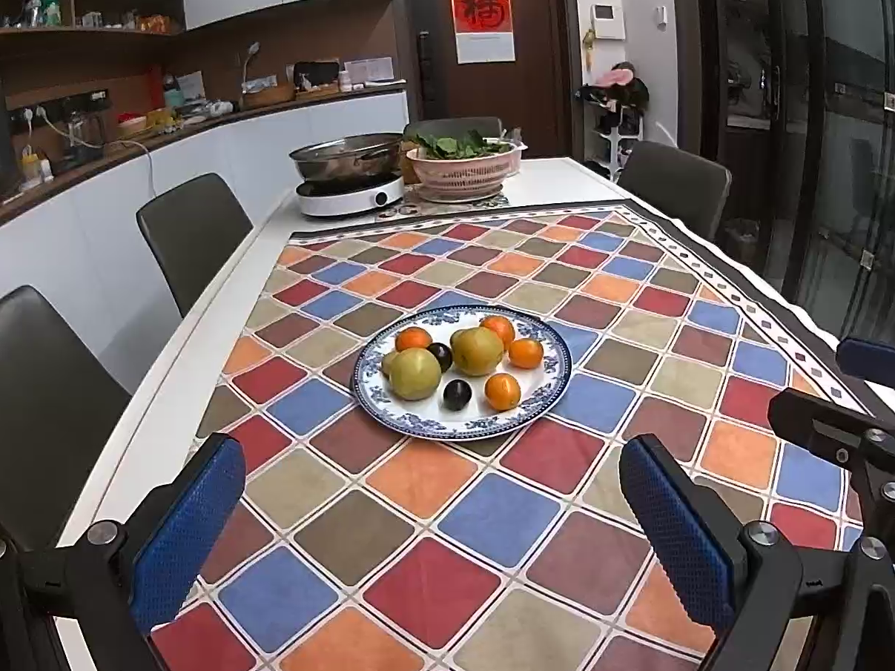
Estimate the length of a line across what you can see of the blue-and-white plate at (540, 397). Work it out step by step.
Physical span ≈ 22.1 cm
Edges: (350, 385), (572, 361)
Span in pixels = √((572 - 350)² + (385 - 361)²) = 223 px
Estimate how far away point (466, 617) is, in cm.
23.8
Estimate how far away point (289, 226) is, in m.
0.967
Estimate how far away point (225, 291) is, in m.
0.699
